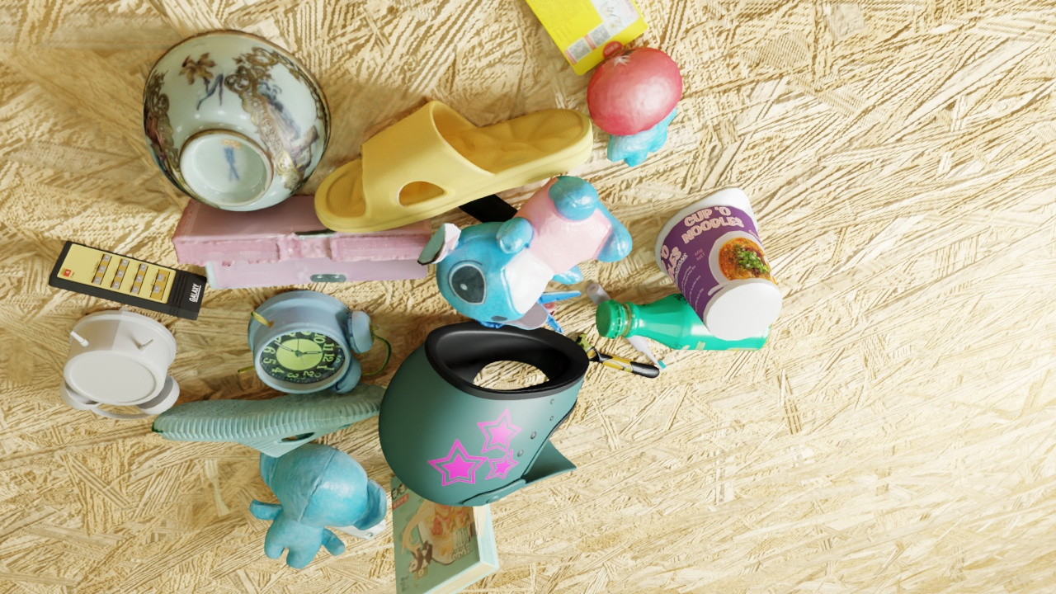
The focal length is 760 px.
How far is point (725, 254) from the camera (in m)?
0.762
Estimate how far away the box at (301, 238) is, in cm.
74.9
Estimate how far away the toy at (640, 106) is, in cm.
71.0
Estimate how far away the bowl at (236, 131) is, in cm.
65.0
